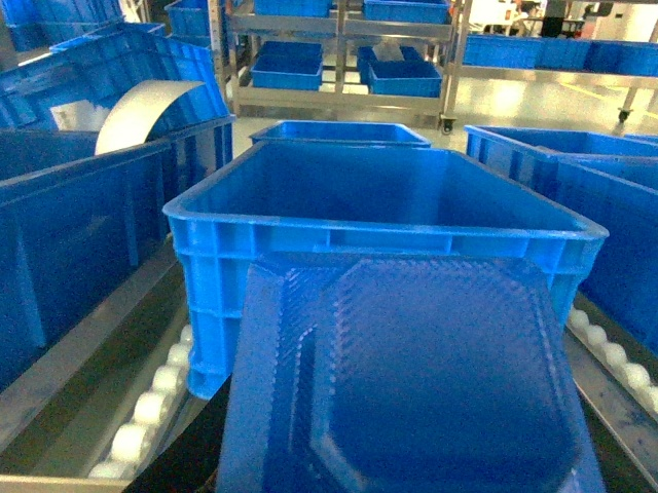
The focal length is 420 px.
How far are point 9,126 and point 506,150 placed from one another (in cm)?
89.3

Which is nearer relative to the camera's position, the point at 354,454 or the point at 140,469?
the point at 354,454

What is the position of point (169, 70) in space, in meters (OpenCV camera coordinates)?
(-0.301, -0.329, 0.724)

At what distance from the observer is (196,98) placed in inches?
33.30

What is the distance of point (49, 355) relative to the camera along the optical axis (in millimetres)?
366

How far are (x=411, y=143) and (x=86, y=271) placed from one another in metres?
0.503

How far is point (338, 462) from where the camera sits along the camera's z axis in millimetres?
62

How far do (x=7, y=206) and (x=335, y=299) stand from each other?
1.209ft

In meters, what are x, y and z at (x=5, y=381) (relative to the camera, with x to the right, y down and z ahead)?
(-0.285, 0.106, 0.351)

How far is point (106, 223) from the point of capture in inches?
19.25

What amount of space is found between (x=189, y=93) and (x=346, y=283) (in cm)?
84.8

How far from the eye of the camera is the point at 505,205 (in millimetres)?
448

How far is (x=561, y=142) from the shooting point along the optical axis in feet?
3.612

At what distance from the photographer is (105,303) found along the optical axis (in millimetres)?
452

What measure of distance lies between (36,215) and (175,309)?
18.2 centimetres

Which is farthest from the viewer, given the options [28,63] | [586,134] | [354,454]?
[586,134]

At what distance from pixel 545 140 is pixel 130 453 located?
1148mm

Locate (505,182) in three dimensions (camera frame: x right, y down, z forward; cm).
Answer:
(17.9, -8.1, 45.0)

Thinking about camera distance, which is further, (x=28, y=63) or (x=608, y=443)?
(x=28, y=63)

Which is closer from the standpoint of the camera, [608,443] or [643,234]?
[608,443]

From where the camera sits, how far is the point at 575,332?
1.667ft

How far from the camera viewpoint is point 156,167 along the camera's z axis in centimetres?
61.4

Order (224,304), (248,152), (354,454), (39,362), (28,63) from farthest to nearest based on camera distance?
1. (28,63)
2. (248,152)
3. (39,362)
4. (224,304)
5. (354,454)
